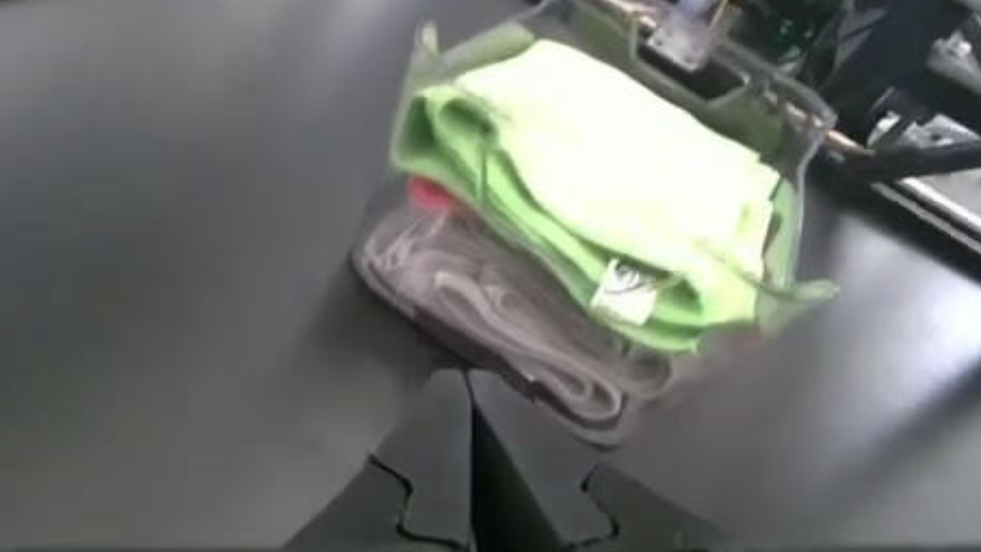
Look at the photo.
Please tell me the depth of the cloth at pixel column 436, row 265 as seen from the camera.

The cloth at pixel column 436, row 265 sits about 29.2 cm away.

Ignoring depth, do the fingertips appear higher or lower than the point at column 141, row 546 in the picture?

The fingertips are higher in the picture.

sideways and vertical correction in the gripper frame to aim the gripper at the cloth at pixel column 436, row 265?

Go 0.3 cm to the right and 3.6 cm down.

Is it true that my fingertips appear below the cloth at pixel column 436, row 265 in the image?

Yes.

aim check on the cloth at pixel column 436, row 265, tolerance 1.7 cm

no

